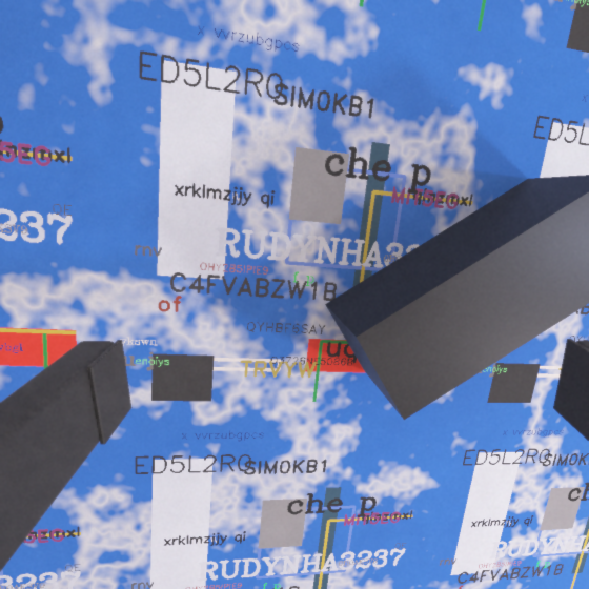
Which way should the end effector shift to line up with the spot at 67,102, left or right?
For the spot at 67,102, it's left.
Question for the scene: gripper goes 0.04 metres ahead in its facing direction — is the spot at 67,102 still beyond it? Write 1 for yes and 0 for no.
1
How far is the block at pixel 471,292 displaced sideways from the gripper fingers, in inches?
Looks like 2.0 inches right.
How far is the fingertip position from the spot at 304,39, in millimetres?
It measures 132 millimetres.
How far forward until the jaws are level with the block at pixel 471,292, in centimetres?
Around 4.8 centimetres to go.
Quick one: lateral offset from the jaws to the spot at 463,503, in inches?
3.2 inches right, roughly.
